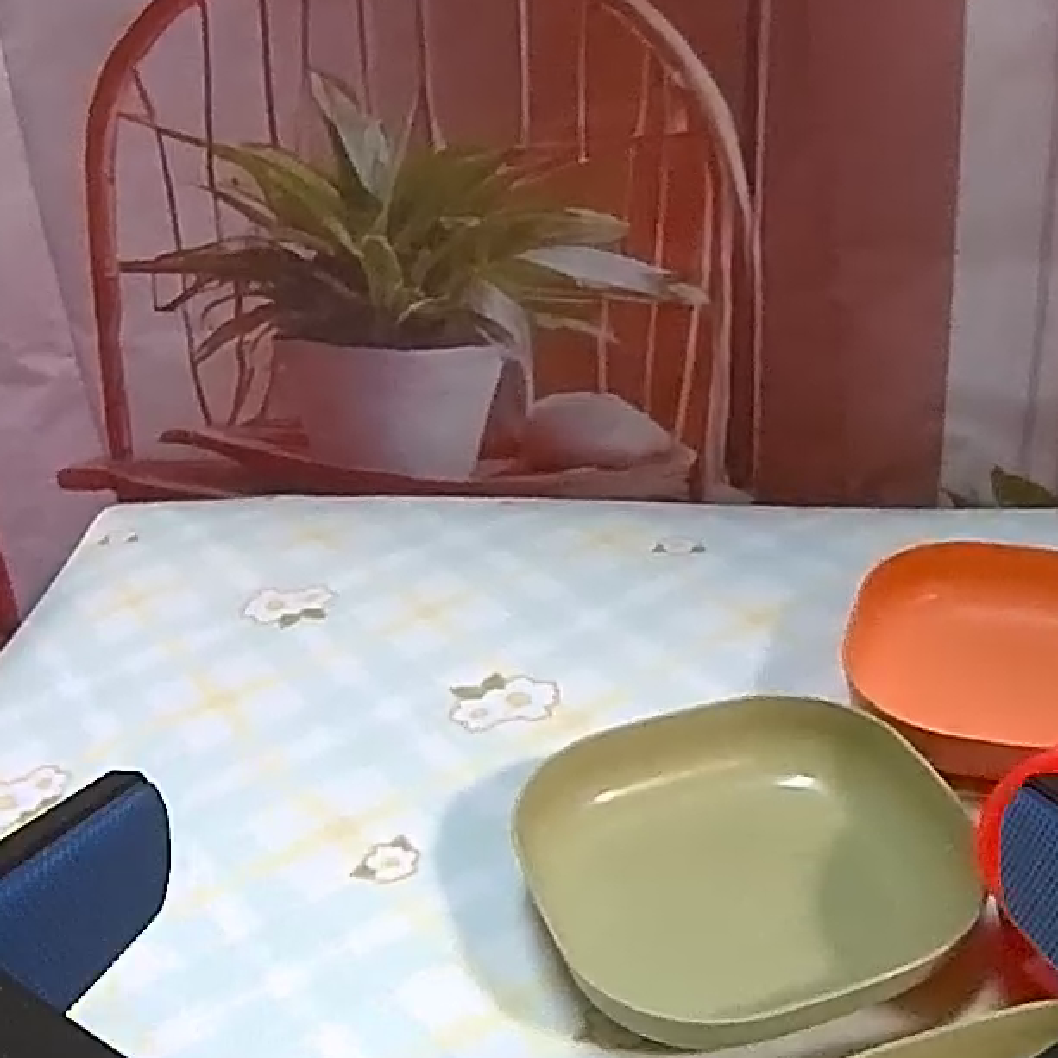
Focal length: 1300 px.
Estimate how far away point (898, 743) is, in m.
0.448
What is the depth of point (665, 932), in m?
0.422
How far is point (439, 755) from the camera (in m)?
0.522
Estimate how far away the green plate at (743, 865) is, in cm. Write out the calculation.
Actual size: about 15.0 cm
Edge pixels: (541, 924), (967, 808)
Size in pixels = sqrt((967 - 541)^2 + (924 - 808)^2) = 442 px
Distance = focal length * actual size / size in pixels = 1300 * 15.0 / 442 = 44.1 cm
